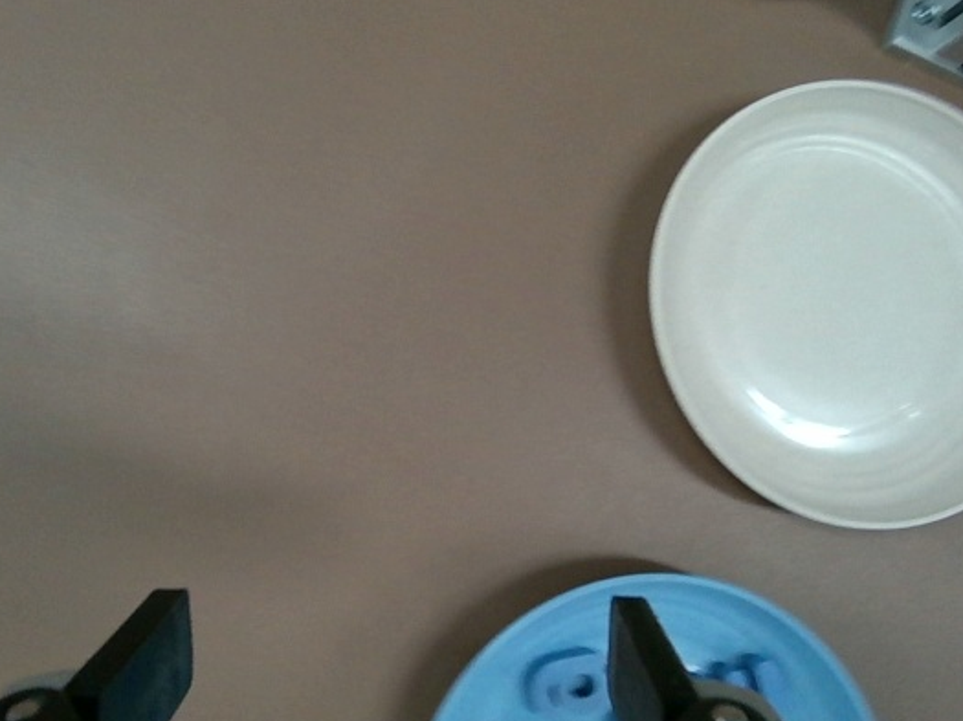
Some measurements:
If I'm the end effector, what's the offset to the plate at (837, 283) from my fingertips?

0.193m right, 0.083m up and 0.174m forward, relative to the hand.

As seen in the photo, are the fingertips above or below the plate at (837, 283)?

In the photo, the fingertips are below the plate at (837, 283).

